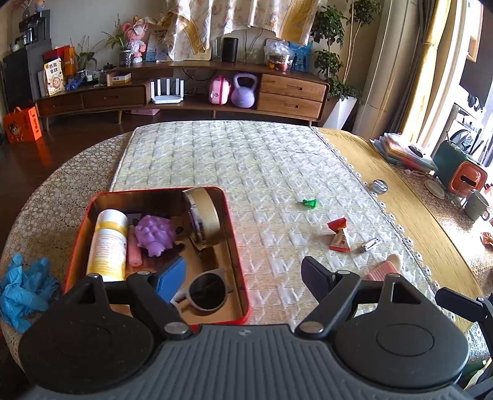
Prompt: Which side of the red candy wrapper would I tap, left or right as seen in the image, to move it farther from the purple spiky toy?
Response: Left

Prompt: Starting from the middle of the photo, should the arm slide right or left to avoid the white-and-yellow bottle seen at 107,242?
Response: Right

Prompt: If the photo were cut vertically halfway between the nail clipper and the white-and-yellow bottle seen at 107,242, would the white-and-yellow bottle seen at 107,242 be on the right or left piece?
Response: Left

Prompt: Which side should I shove the purple spiky toy from, left or right, so it slides out of the frame across the more distant side edge?
Response: Left

Prompt: If someone accidentally deleted half the image and the red candy wrapper survived, which half went, left or right?
Response: Left

